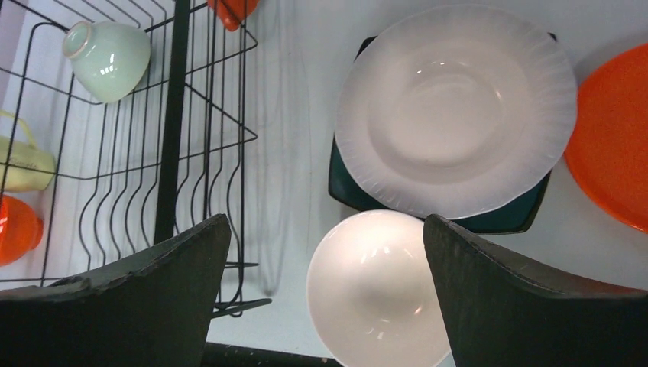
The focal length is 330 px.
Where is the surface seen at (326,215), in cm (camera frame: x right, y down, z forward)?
(0.0, 3.2, 33.2)

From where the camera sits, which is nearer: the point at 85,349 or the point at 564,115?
the point at 85,349

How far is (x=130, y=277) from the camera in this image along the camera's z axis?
0.081 m

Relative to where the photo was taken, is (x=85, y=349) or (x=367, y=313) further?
(x=367, y=313)

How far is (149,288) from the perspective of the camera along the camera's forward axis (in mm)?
84

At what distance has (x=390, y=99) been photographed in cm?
30.3

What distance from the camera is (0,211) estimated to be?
1.494 ft

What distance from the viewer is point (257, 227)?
359 mm

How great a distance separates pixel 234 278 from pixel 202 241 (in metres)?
0.256

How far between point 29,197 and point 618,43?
0.789 metres

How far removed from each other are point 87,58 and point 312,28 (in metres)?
0.293

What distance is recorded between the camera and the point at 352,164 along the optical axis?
0.936 feet

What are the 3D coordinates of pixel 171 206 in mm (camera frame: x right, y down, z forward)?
(-103, 15, 218)

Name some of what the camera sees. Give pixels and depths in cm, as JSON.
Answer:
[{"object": "dark teal square plate", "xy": [504, 218], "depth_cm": 25.1}, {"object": "wide white bowl", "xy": [454, 107], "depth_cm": 28.8}, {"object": "orange bowl", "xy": [15, 230], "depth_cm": 46.4}, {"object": "small white bowl", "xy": [377, 287], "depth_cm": 29.4}, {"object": "orange plate", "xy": [612, 153], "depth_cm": 24.3}]

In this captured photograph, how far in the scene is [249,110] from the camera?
399mm

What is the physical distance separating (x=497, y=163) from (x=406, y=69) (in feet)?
0.382

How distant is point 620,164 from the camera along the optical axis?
24.0cm

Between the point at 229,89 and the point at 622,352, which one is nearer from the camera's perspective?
the point at 622,352
